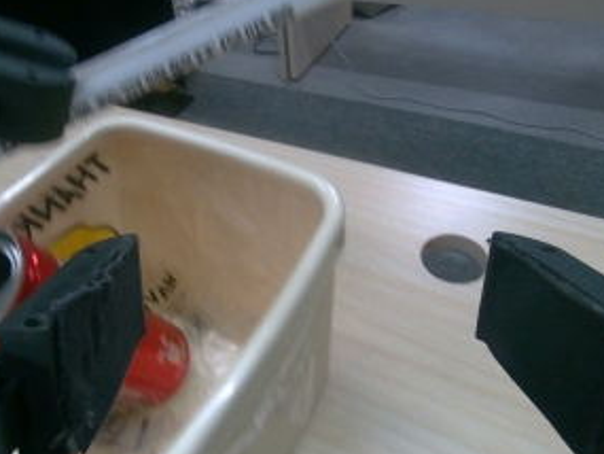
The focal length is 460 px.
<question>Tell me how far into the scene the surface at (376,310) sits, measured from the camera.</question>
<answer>337 millimeters</answer>
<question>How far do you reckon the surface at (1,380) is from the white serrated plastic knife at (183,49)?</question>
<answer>103 millimeters</answer>
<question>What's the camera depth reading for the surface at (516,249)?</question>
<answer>85 millimeters</answer>
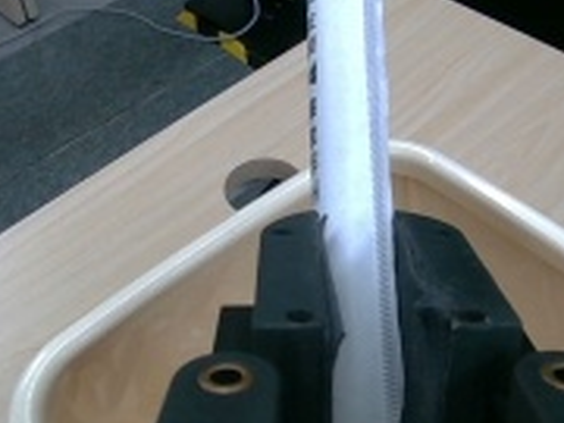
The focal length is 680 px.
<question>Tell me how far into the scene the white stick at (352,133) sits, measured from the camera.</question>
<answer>96 millimeters</answer>
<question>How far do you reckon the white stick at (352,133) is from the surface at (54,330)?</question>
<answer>300 millimeters</answer>
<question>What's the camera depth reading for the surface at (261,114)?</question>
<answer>465 millimeters</answer>
